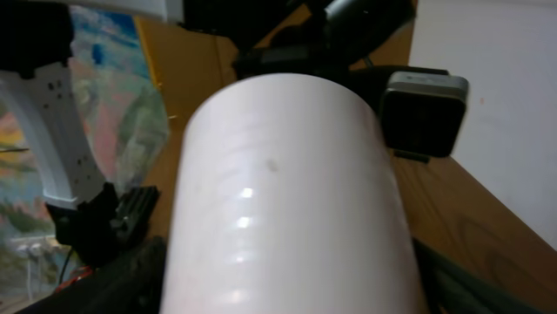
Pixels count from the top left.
more distant: the spot at (160, 110) or the cup at (287, 201): The spot at (160, 110)
the cup at (287, 201)–the spot at (442, 221) distance: 572mm
distance from camera to the spot at (274, 140): 80mm
the spot at (274, 140) / the spot at (160, 110) distance: 1021mm
the spot at (544, 167) distance to camera: 468mm
